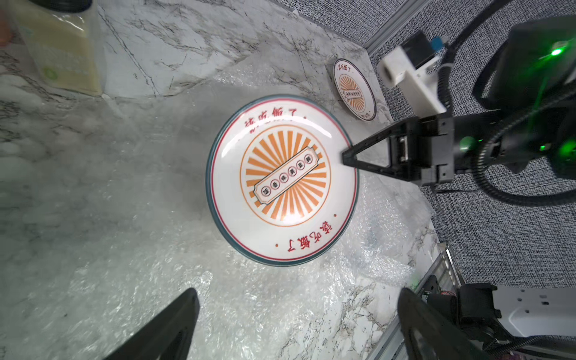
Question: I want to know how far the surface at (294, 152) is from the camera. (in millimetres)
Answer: 229 millimetres

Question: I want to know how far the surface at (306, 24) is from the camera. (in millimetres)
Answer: 523 millimetres

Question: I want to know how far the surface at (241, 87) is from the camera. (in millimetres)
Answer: 338 millimetres

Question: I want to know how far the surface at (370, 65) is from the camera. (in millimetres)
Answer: 717 millimetres

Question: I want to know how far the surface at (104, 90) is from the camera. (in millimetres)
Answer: 220 millimetres

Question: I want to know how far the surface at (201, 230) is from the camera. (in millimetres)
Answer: 242 millimetres

